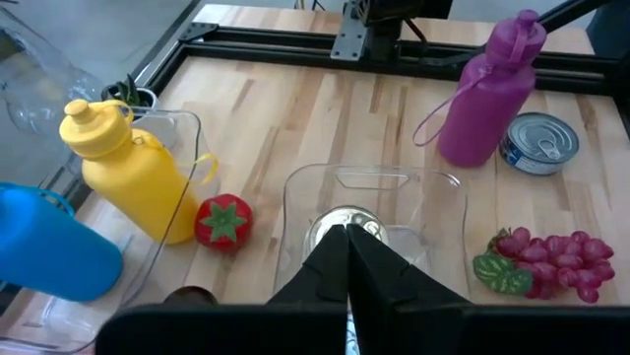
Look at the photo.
**When you look at this picture and think about how far things are from the camera, which would you say is nearer, the tray seen at (294, 197) or the spot at pixel (379, 311)? Answer in a sentence.**
The spot at pixel (379, 311) is nearer.

**closer one? the spot at pixel (495, 86) / the spot at pixel (471, 211)
Answer in a sentence.**
The closer one is the spot at pixel (495, 86).

**Can you tell me which is farther away, the spot at pixel (103, 98) or the spot at pixel (235, 77)? Tell me briefly.**
The spot at pixel (235, 77).

**What is the Euclidean distance between the tray seen at (294, 197) and the spot at pixel (238, 139) in cm? Tell me briefly.**
~13.8 cm

**What's the camera depth reading for the spot at pixel (599, 273) in cm? Answer in a sentence.**
Its depth is about 30.1 cm.

